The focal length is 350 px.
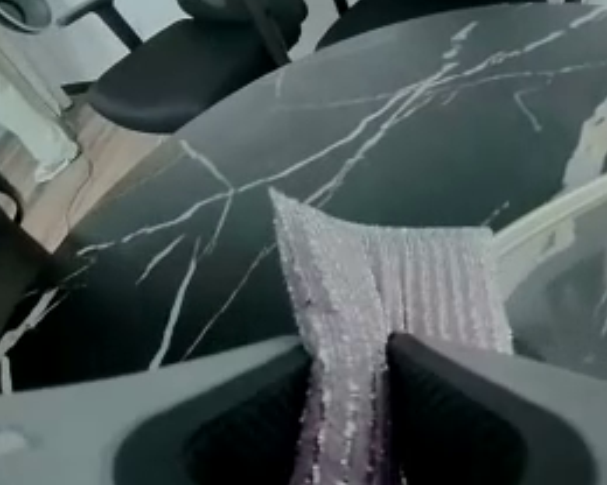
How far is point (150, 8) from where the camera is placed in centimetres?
126.1

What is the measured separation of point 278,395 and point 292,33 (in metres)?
0.948

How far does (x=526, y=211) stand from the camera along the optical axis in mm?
145

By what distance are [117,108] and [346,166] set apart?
0.837 metres

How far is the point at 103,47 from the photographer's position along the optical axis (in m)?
1.576

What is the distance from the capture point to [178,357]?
16.1 centimetres

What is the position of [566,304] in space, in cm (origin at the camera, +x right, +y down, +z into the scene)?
(10.4, 3.0, 12.1)

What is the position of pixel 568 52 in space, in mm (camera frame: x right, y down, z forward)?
(194, -133, 186)

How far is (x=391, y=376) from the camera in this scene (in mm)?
105

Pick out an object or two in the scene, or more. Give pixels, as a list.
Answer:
- scrub cloth (372, 285)

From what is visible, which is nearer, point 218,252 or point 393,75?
point 218,252

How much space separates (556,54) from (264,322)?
26.1 centimetres

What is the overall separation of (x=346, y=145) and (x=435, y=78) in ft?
0.274

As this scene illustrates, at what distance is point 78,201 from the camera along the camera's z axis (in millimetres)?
1459

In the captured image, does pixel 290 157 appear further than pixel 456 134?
Yes

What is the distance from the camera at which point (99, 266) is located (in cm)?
20.1

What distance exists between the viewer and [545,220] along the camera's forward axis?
14.0cm

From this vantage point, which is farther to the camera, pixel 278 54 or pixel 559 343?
pixel 278 54
